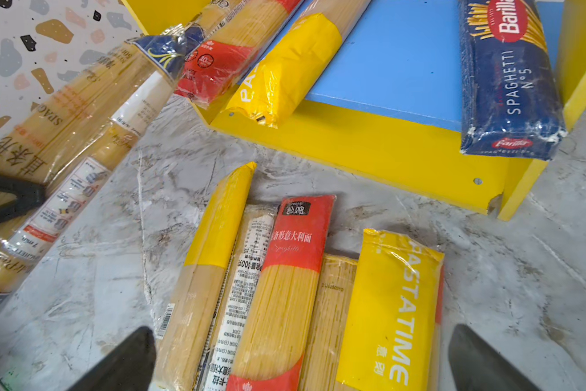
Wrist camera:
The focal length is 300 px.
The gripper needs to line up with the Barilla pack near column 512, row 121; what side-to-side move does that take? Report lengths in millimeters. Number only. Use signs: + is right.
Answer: +163
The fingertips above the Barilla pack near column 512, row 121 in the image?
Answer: no
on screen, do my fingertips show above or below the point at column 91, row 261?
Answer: below
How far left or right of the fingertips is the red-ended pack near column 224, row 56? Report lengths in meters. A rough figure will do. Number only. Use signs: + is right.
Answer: -0.09
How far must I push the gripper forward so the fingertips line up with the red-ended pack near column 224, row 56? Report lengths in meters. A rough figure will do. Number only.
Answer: 0.34
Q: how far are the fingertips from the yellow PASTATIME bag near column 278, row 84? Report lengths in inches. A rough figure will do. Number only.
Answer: 11
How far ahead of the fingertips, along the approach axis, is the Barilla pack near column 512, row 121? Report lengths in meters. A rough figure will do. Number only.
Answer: 0.16
